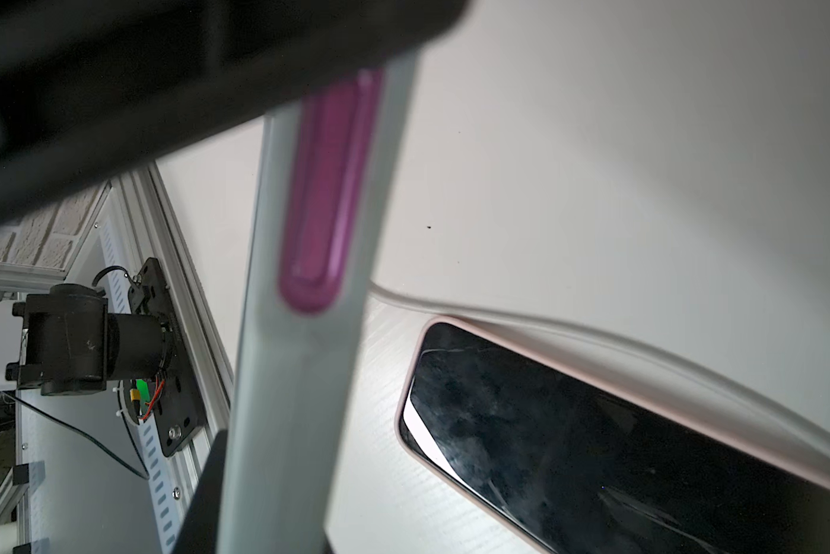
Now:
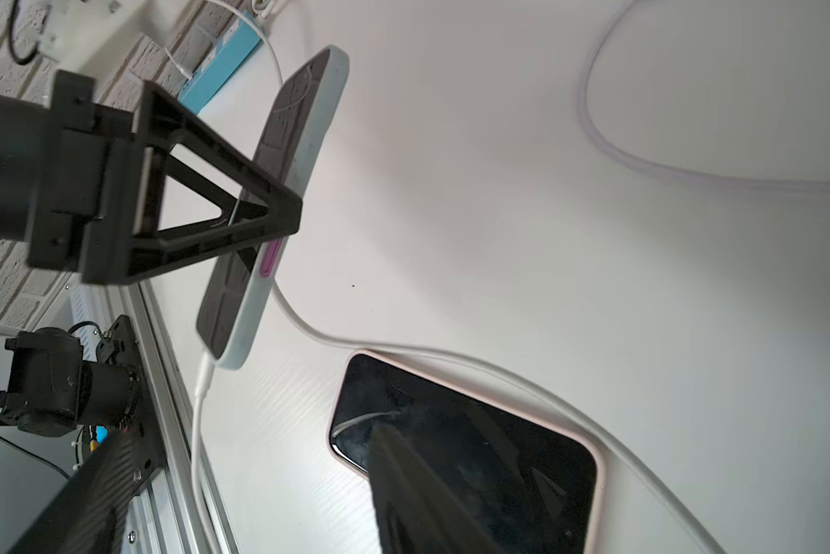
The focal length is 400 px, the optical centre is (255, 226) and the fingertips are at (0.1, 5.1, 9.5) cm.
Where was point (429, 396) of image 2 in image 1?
[546, 390]
